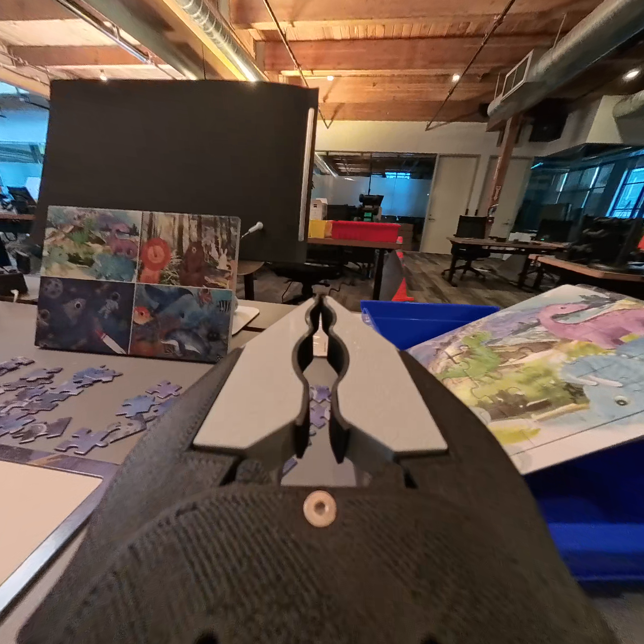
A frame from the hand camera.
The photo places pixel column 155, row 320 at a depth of 0.41 m.
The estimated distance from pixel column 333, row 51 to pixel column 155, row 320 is 5.84 m.
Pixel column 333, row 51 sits 4.31 m from the camera.
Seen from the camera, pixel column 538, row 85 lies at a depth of 3.52 m.
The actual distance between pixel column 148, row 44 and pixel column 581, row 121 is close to 6.86 m.
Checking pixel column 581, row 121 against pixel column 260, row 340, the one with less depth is pixel column 260, row 340.
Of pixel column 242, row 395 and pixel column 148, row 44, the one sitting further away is pixel column 148, row 44.
